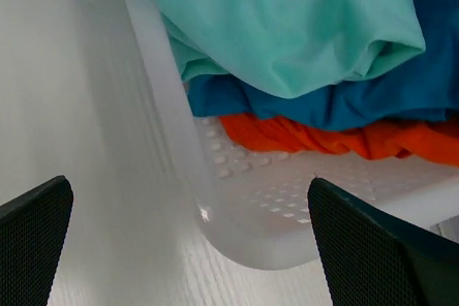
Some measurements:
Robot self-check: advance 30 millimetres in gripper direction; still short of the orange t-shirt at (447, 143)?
yes
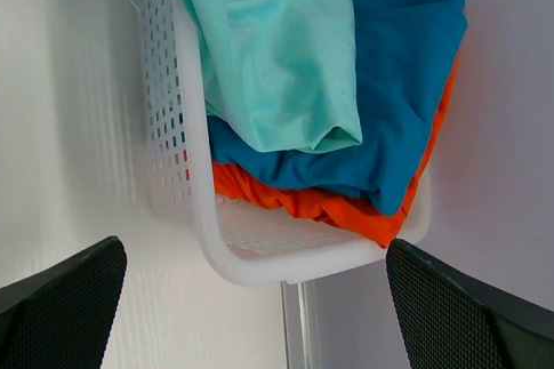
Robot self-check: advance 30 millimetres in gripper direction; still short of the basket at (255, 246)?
yes
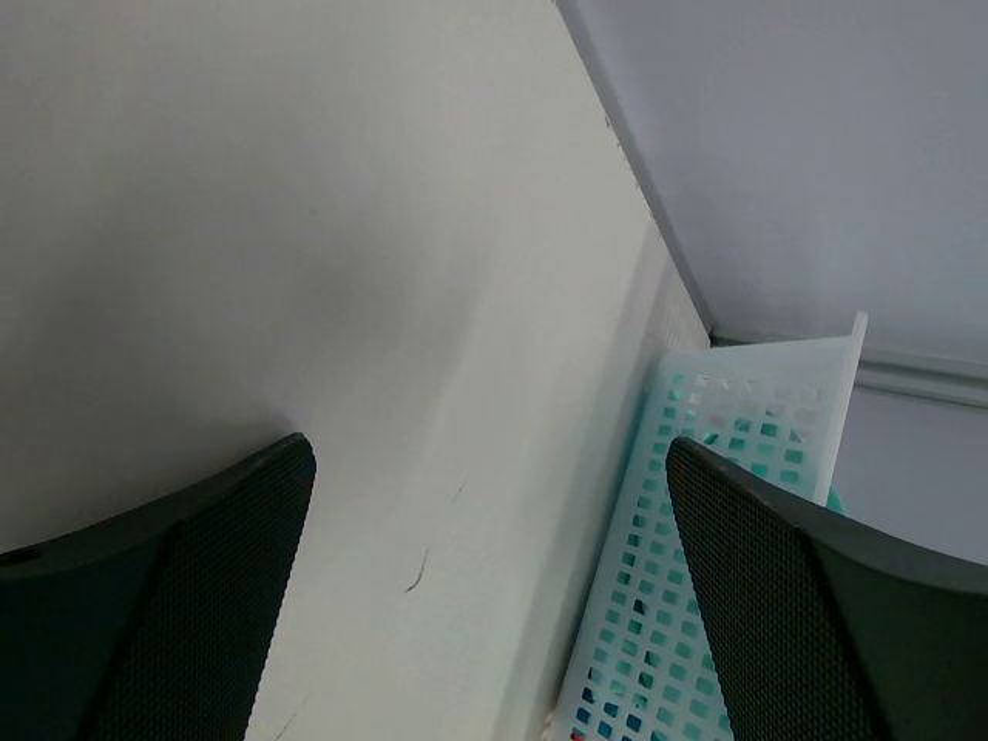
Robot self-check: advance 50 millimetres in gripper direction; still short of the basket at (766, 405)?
yes
